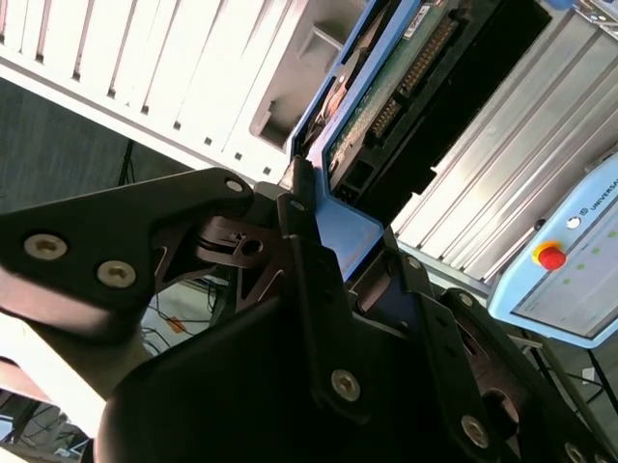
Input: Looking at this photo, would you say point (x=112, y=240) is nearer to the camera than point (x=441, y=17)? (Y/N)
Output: Y
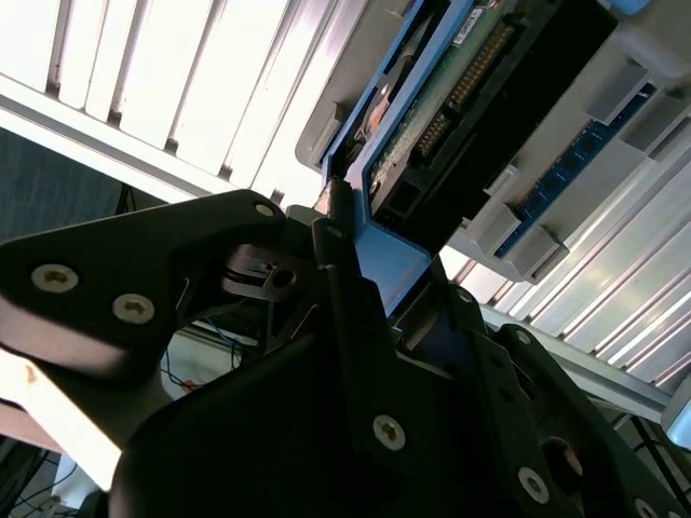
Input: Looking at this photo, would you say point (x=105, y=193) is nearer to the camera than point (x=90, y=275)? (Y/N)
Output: N
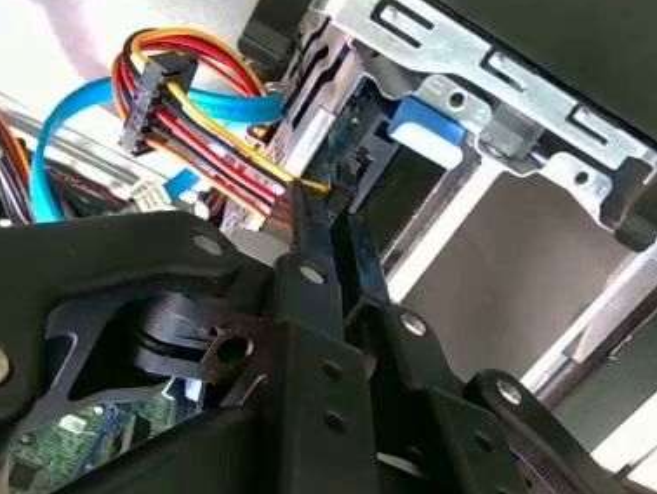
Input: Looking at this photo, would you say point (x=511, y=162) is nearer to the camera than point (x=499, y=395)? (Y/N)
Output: N
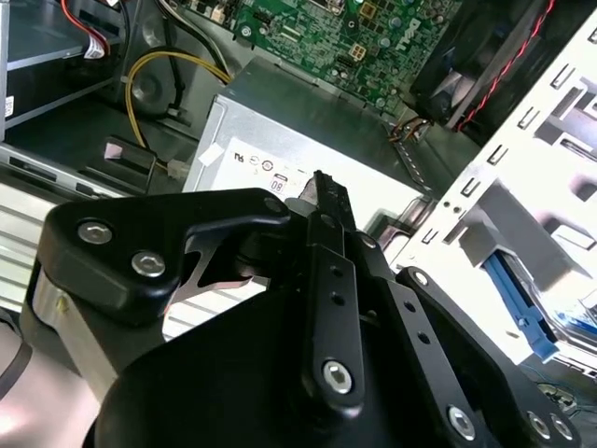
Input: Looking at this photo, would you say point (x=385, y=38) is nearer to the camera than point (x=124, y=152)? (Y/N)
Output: N
